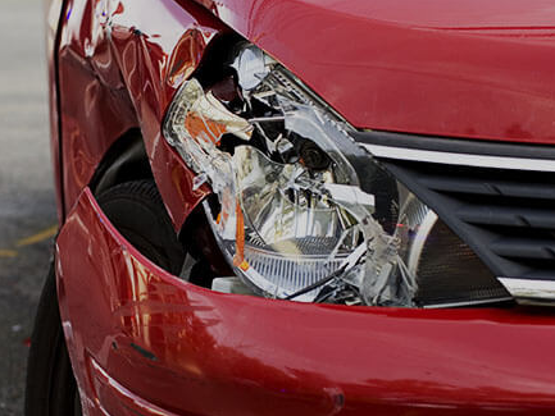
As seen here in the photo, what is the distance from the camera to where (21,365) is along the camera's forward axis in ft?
10.8

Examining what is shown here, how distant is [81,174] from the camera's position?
2.21m

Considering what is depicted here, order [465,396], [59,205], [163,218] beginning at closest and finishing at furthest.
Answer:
[465,396] < [163,218] < [59,205]

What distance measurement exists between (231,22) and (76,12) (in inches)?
27.2

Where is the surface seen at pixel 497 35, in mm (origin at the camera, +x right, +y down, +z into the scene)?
(278, -219, 1612)

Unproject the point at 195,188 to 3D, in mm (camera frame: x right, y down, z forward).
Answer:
(-112, -26, 1701)

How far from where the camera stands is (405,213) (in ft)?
5.16

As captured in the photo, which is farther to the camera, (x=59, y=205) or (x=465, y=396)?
(x=59, y=205)

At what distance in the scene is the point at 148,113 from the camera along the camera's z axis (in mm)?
1815

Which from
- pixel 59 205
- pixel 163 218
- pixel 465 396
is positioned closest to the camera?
pixel 465 396

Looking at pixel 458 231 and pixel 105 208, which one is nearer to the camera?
pixel 458 231

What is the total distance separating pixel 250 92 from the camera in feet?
5.62

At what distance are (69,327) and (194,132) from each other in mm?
354

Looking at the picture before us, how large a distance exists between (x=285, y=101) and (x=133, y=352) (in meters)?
0.39

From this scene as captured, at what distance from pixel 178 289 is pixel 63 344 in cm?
67

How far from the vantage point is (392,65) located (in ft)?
5.24

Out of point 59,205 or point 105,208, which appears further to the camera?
point 59,205

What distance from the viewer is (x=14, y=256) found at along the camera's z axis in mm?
4270

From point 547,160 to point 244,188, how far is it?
0.40 m

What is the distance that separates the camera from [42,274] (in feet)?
13.3

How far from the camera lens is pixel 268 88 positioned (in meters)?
1.69

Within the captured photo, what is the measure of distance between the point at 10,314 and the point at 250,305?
7.58 ft

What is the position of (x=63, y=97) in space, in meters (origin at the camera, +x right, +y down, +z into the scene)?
(-0.41, -0.21, 2.38)
